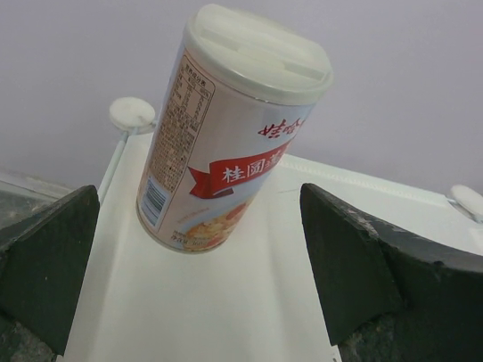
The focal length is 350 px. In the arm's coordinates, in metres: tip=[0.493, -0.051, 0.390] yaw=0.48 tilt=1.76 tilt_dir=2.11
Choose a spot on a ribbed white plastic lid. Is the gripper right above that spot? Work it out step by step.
Ribbed white plastic lid: at (257, 56)
Going straight down, the gripper lands at: (166, 272)
Offset right in the picture ≈ 0.010 m
Offset up in the picture ≈ 0.025 m
Picture right, in the arm's axes = (cos(yaw), sin(yaw)) = (cos(0.48), sin(0.48)) = (0.887, 0.462)
Picture up, in the arm's axes = (-sin(yaw), cos(yaw)) = (-0.462, 0.887)
Move = offset right × picture right + offset up × picture up = 0.010 × (0.887, 0.462) + 0.025 × (-0.462, 0.887) = (-0.003, 0.027) m
Goal = tip + move = (0.493, -0.051) + (-0.003, 0.027) = (0.490, -0.024) m
Length of the move = √((-0.003)² + 0.027²) = 0.027 m
Lined up (within 0.02 m)? 0.027 ≥ 0.02, so no
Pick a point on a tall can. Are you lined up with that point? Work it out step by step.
Tall can: at (248, 80)
Going straight down, the gripper lands at: (166, 272)
Offset right in the picture ≈ 0.006 m
Offset up in the picture ≈ 0.011 m
Picture right, in the arm's axes = (cos(yaw), sin(yaw)) = (cos(0.48), sin(0.48)) = (0.887, 0.462)
Picture up, in the arm's axes = (-sin(yaw), cos(yaw)) = (-0.462, 0.887)
Move = offset right × picture right + offset up × picture up = 0.006 × (0.887, 0.462) + 0.011 × (-0.462, 0.887) = (0.000, 0.013) m
Goal = tip + move = (0.493, -0.051) + (0.000, 0.013) = (0.493, -0.038) m
Length of the move = √(0.000² + 0.013²) = 0.013 m
Lined up (within 0.02 m)? 0.013 < 0.02, so yes
